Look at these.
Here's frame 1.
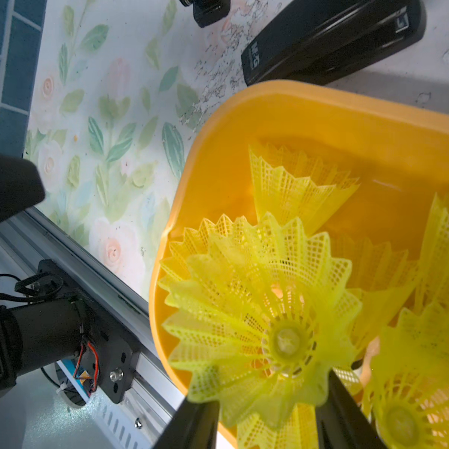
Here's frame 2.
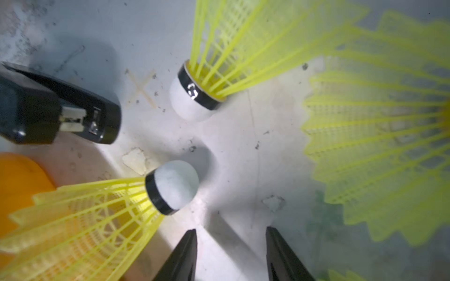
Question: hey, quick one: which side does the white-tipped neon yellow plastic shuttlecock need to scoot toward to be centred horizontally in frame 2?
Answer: left

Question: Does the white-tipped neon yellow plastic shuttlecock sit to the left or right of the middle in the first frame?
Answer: right

